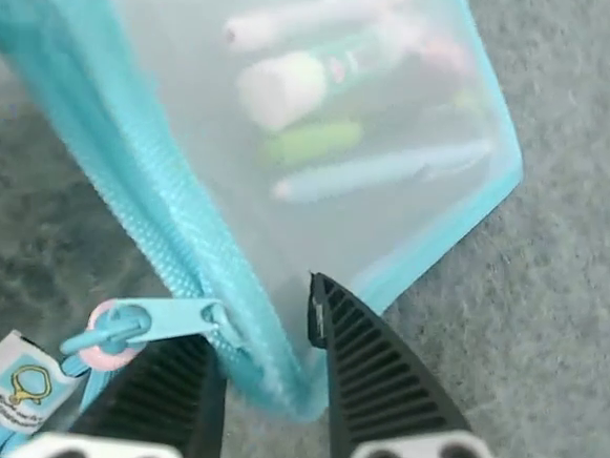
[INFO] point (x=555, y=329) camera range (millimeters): 234
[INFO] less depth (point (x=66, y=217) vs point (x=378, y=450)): point (x=378, y=450)
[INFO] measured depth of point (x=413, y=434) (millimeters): 83
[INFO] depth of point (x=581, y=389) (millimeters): 231
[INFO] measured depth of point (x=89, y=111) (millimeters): 108
